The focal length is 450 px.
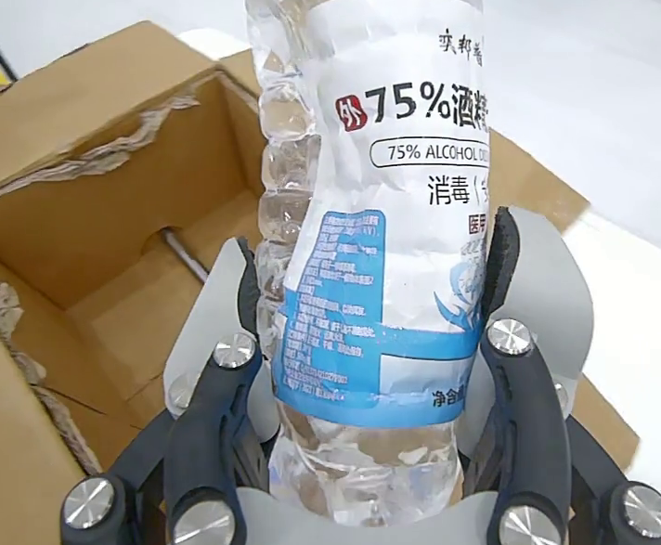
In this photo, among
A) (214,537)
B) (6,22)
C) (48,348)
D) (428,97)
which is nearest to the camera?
(214,537)

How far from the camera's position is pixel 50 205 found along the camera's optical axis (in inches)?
14.66

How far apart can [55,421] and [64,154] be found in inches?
7.83

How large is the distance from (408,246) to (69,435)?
24.8cm

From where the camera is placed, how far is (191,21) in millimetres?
1778

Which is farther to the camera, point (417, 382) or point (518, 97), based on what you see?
point (518, 97)

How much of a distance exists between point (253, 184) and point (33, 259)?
0.662 ft

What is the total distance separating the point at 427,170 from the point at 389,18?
0.113 feet

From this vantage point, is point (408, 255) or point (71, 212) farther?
point (71, 212)

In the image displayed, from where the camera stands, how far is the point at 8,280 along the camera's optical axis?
0.362 metres

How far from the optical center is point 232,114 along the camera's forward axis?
0.418 meters

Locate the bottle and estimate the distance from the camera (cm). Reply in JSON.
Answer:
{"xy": [375, 125], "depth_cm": 9.6}

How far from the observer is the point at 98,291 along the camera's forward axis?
45.8 cm

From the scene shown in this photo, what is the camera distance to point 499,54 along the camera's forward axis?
1.582 meters

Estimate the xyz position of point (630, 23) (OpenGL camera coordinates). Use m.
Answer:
(1.288, 1.078, -1.676)

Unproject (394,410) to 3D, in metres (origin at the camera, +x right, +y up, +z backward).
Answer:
(0.013, -0.031, -0.100)

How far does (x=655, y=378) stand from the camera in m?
0.388

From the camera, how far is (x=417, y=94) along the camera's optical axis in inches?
3.67
